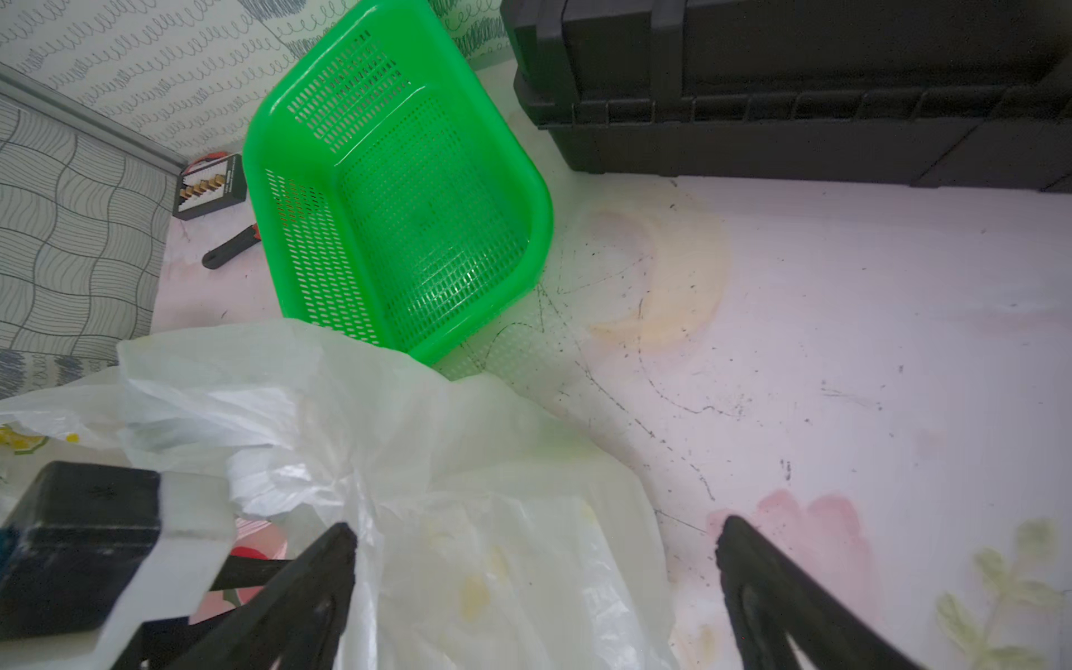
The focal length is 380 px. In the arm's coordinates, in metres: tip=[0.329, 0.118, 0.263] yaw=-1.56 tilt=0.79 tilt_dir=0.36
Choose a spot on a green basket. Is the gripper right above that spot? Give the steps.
Green basket: at (400, 196)
Where the gripper would land: (626, 469)
Error right in the picture ~ -0.252 m
Error up in the picture ~ 0.288 m
Picture right, in the arm's axes = (cos(yaw), sin(yaw)) = (cos(-1.56), sin(-1.56)) = (0.011, -1.000)
Picture up, in the arm's axes = (-sin(yaw), cos(yaw)) = (1.000, 0.011)
Move = error right * picture right + error up * picture up = -0.252 * (0.011, -1.000) + 0.288 * (1.000, 0.011) = (0.285, 0.255) m
Goal = tip + move = (0.329, 0.118) + (0.285, 0.255) = (0.614, 0.373) m
Length of the move = sqrt(0.285**2 + 0.255**2) = 0.382 m
Lined up (within 0.02 m)? 0.382 >= 0.02, so no
